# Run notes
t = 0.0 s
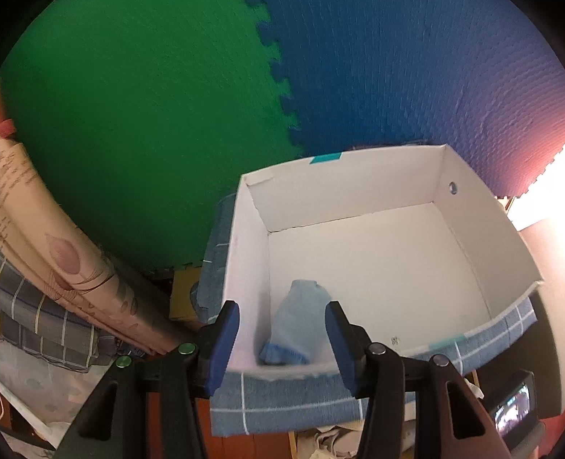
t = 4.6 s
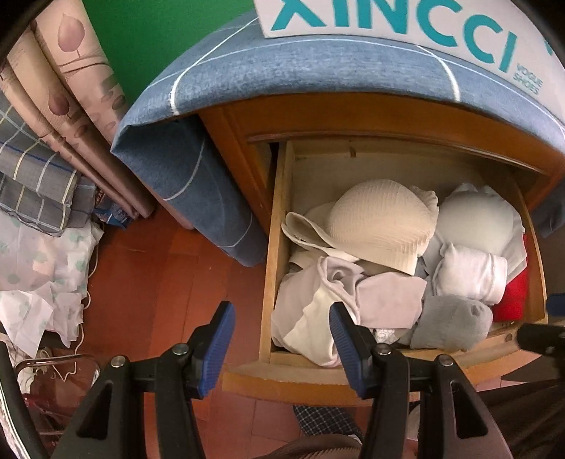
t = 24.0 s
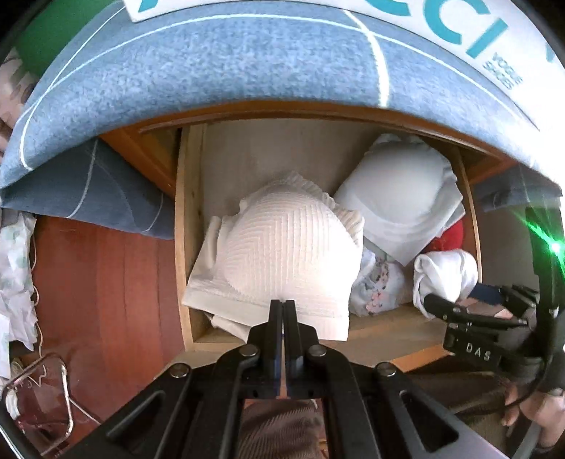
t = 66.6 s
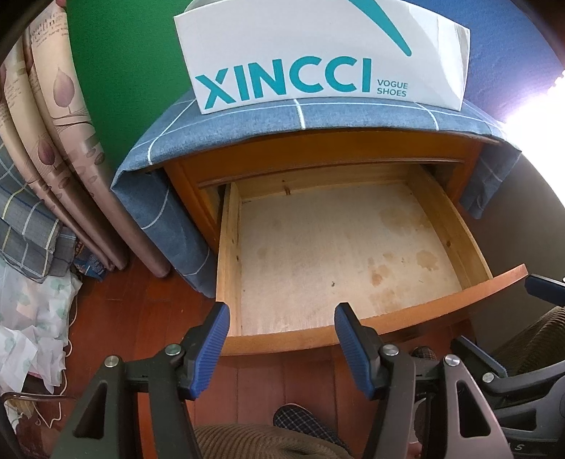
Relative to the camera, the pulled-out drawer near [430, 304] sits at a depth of 14.2 cm.
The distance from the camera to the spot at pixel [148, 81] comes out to 42.0 cm.
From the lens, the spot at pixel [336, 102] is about 16.4 cm away.
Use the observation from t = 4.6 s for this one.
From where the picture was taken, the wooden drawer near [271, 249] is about 20.8 cm away.
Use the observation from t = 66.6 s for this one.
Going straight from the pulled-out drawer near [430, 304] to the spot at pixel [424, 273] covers 17.2 cm.
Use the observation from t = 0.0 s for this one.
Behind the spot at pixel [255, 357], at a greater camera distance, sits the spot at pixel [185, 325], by 38.6 cm.
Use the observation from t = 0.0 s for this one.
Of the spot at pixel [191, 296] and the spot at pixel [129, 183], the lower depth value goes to the spot at pixel [129, 183].
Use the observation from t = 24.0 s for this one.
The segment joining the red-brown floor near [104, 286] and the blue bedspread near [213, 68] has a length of 66.2 cm.
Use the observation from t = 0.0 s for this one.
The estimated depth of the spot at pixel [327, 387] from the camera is 18.3 cm.
